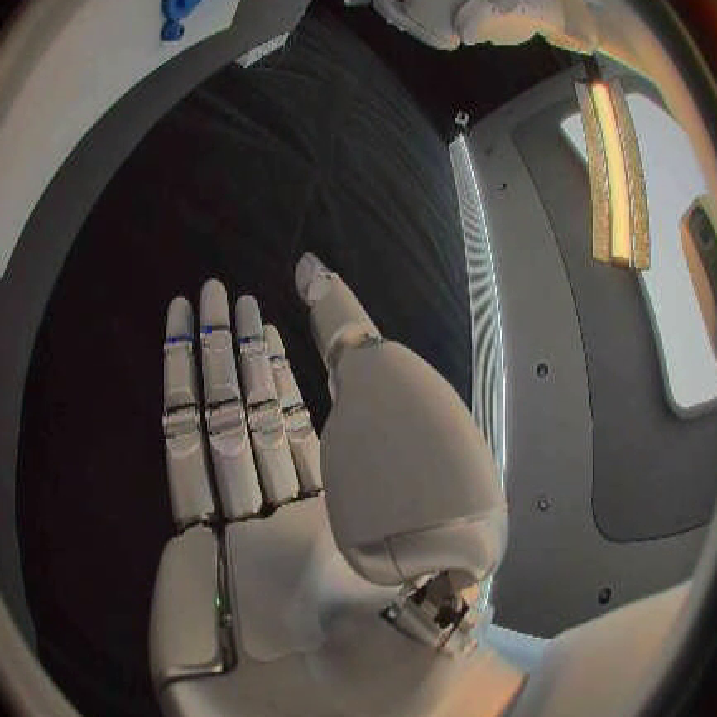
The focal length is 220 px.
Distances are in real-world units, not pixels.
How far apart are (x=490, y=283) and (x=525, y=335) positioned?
1.446ft

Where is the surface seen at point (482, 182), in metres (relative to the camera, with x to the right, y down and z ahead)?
(1.286, -1.419, 1.833)

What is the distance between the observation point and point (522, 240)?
1.404m

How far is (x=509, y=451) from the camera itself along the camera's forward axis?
1176mm

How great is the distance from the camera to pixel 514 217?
148.9 cm

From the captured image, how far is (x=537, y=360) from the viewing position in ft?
3.854

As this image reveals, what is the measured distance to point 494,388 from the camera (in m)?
1.282

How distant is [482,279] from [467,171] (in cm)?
128.9

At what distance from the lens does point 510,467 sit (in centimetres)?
113.6

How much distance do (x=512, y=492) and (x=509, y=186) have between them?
199.2 cm

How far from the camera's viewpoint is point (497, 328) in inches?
56.60

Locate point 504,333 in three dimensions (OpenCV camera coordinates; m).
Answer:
(1.035, -0.144, 1.407)

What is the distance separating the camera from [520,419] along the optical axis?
46.17 inches

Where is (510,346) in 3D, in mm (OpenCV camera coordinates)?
(1046, -68, 1344)

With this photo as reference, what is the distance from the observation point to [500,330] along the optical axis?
4.712 feet
